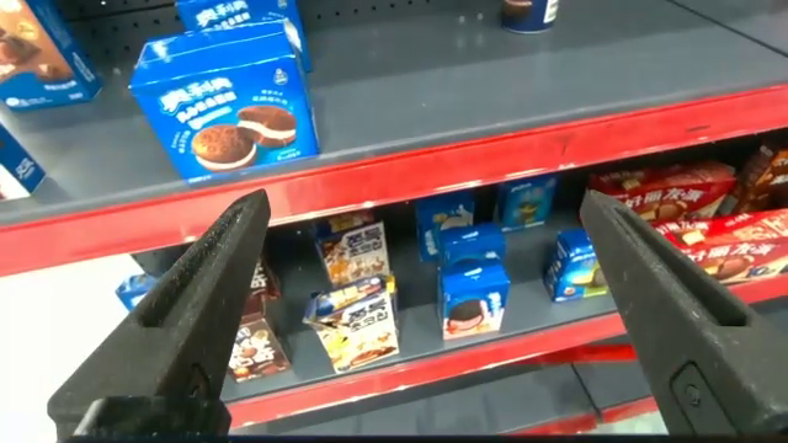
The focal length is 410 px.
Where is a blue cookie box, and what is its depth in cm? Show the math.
Location: (234, 65)
Edges: (149, 118), (303, 81)
Apparent size = √((303 − 149)² + (118 − 81)²) = 158 px
Real size ≈ 10.6 cm
Distance from the camera = focal length × real size ÷ apparent size = 410 × 10.6 ÷ 158 = 27.5 cm
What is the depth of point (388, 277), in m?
0.564
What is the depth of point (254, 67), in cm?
26.6
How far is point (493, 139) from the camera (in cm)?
33.5
